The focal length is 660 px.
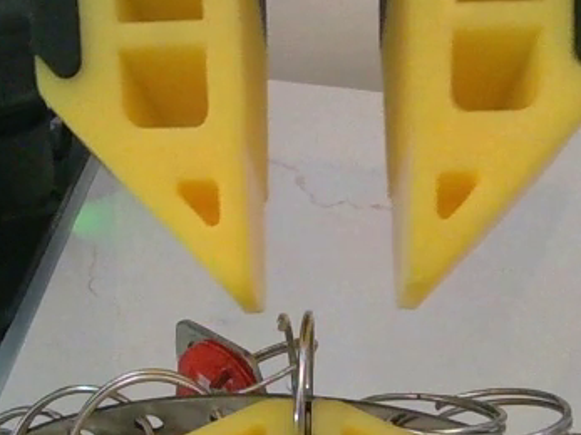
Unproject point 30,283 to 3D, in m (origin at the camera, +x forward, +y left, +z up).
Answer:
(0.353, 0.138, -0.035)

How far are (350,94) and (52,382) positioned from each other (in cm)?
39.5

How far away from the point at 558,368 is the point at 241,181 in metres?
0.320

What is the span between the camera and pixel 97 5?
7.9cm

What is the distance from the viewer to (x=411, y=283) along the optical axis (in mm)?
81

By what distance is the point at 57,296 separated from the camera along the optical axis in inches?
13.63

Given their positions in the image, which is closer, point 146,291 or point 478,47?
point 478,47

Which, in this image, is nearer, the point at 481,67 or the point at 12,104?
the point at 481,67

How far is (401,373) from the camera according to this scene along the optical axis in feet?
1.091

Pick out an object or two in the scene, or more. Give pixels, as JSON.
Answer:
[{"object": "keyring", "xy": [300, 360]}]

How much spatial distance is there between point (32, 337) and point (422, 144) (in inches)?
11.34

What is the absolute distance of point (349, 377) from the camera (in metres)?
0.327

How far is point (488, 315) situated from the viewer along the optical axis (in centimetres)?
37.7

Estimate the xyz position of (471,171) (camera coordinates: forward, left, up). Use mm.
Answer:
(79, -22, 6)

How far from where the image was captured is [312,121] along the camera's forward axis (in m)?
0.552

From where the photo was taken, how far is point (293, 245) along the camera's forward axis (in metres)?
0.409

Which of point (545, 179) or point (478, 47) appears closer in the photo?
point (478, 47)

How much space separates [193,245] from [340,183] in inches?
15.79
